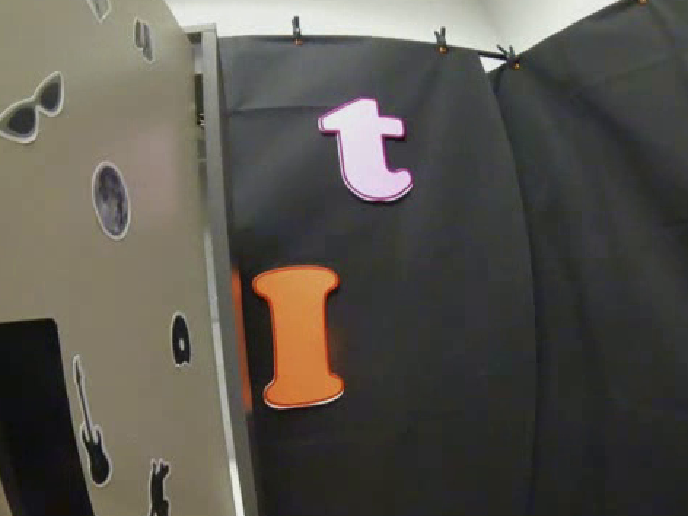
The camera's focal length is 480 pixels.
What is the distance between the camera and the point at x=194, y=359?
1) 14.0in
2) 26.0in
1
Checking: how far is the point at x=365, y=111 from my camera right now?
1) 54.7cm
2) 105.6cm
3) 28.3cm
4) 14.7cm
2
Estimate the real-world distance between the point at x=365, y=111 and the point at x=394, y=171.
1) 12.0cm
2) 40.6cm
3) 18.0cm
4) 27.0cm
3
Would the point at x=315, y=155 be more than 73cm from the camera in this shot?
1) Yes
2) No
1
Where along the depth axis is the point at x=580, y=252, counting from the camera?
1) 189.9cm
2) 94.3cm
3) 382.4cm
2
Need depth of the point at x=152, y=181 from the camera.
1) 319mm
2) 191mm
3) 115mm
1
